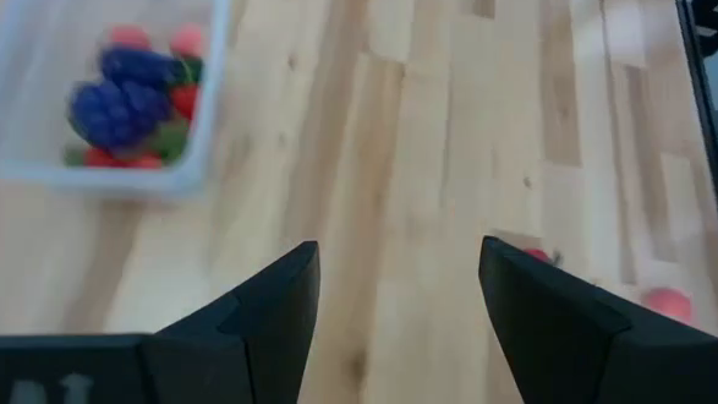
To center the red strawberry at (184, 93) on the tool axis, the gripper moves 14.0 cm to the left and 2.2 cm up.
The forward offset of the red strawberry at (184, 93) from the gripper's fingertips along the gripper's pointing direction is 19.8 cm.
